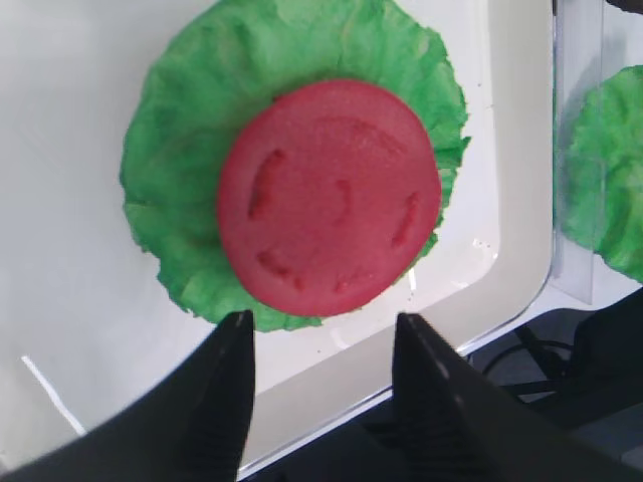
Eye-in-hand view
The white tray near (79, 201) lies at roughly 0.16 meters from the camera.
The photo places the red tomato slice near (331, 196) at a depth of 0.16 meters.
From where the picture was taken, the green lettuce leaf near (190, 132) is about 0.14 meters away.
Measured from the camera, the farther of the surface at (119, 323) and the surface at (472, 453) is the surface at (119, 323).
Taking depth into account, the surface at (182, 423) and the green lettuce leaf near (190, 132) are 0.09 meters apart.
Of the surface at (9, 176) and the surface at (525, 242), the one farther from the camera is the surface at (525, 242).
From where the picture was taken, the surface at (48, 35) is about 0.14 meters away.
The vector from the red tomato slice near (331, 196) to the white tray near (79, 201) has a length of 0.08 meters.
